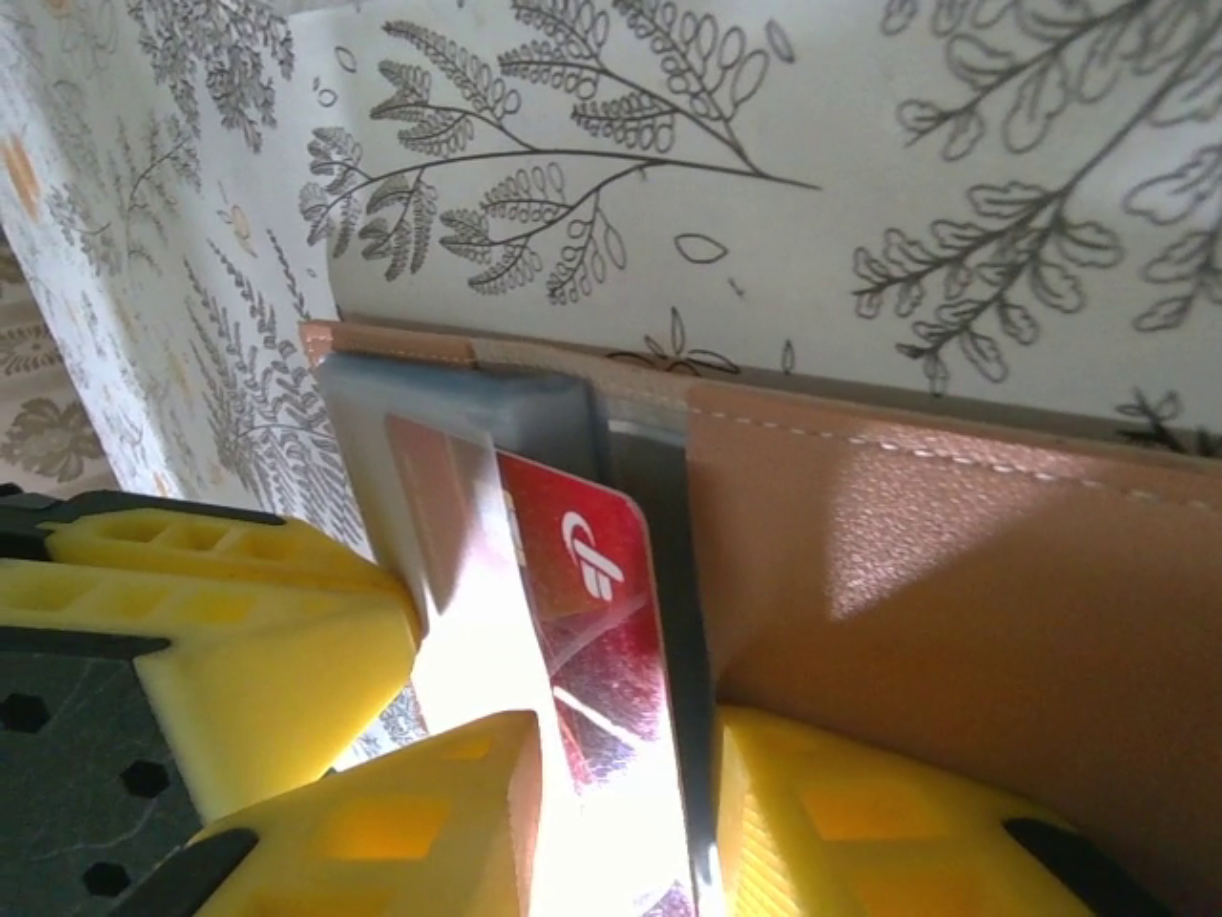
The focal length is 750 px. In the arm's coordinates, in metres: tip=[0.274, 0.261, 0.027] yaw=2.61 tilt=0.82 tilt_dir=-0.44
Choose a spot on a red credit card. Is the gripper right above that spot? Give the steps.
Red credit card: at (583, 535)
Going straight down, the gripper lands at: (629, 739)
Error right in the image ≈ -0.006 m
Error up in the image ≈ 0.028 m
Image right, in the arm's axes = (cos(yaw), sin(yaw)) = (cos(2.61), sin(2.61)) = (-0.862, 0.507)
Image up, in the arm's axes = (-sin(yaw), cos(yaw)) = (-0.507, -0.862)
Move = error right * image right + error up * image up = -0.006 * (-0.862, 0.507) + 0.028 * (-0.507, -0.862) = (-0.009, -0.027) m
Target = tip + move = (0.274, 0.261) + (-0.009, -0.027) = (0.265, 0.234) m
Distance to move = sqrt((-0.009)^2 + (-0.027)^2) = 0.028 m
Lined up (within 0.02 m)? 0.028 >= 0.02, so no
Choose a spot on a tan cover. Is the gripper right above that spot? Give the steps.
Tan cover: at (986, 602)
Going straight down, the gripper lands at: (629, 739)
Error right in the image ≈ 0.033 m
Error up in the image ≈ 0.035 m
Image right, in the arm's axes = (cos(yaw), sin(yaw)) = (cos(2.61), sin(2.61)) = (-0.862, 0.507)
Image up, in the arm's axes = (-sin(yaw), cos(yaw)) = (-0.507, -0.862)
Move = error right * image right + error up * image up = 0.033 * (-0.862, 0.507) + 0.035 * (-0.507, -0.862) = (-0.046, -0.013) m
Target = tip + move = (0.274, 0.261) + (-0.046, -0.013) = (0.228, 0.248) m
Distance to move = sqrt((-0.046)^2 + (-0.013)^2) = 0.048 m
Lined up (within 0.02 m)? 0.048 >= 0.02, so no
